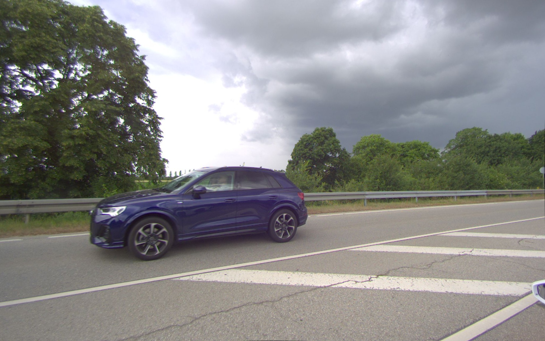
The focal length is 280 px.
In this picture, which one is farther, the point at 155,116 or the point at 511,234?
the point at 155,116

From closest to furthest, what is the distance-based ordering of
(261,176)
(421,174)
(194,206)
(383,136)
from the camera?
(194,206), (261,176), (421,174), (383,136)

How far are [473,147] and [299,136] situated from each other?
34.8m

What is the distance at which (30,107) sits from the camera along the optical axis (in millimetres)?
9469

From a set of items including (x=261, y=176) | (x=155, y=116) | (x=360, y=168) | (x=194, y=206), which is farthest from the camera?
(x=360, y=168)

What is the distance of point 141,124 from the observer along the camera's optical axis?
1317 cm

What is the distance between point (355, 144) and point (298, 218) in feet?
150

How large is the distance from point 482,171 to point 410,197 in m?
12.1

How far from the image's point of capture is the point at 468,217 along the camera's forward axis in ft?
32.7

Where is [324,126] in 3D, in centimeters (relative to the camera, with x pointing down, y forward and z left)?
(-671, 4270, -758)

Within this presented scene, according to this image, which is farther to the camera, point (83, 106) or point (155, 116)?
point (155, 116)

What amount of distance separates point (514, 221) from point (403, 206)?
13.2ft

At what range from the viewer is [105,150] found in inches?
422

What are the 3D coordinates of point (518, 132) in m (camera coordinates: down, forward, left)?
(-7.94, 58.23, -50.84)

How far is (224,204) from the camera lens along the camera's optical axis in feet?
17.5

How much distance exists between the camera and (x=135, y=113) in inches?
516

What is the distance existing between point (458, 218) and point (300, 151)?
30.1 m

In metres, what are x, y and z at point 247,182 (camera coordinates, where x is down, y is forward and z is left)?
(0.22, 6.93, 0.67)

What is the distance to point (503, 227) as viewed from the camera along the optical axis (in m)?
8.04

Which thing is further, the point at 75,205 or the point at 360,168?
the point at 360,168

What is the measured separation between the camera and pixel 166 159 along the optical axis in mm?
13803

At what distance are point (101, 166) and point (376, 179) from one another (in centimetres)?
1383

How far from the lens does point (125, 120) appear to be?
14.1m
